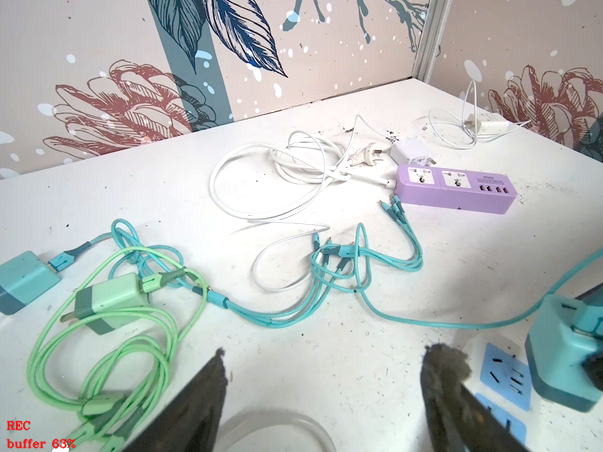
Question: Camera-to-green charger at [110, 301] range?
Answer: 23.2 cm, roughly.

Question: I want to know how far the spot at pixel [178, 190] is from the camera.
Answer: The camera is 38.9 cm from the spot at pixel [178, 190].

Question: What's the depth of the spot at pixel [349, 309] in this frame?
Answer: Estimated at 25.8 cm.

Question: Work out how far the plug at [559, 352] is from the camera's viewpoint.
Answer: It's 12.6 cm away.

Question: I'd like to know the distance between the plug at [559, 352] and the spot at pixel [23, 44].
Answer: ~64.7 cm

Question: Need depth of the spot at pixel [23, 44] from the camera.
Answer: Roughly 37.6 cm.

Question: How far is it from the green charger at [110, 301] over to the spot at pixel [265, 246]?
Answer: Around 15.0 cm.

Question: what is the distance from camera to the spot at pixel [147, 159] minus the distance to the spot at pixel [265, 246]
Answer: Roughly 12.5 cm farther from the camera.

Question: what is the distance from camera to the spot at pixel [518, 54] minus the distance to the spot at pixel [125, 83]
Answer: by 6.8 cm

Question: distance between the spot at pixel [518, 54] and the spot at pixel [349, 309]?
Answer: Close to 66.5 cm.

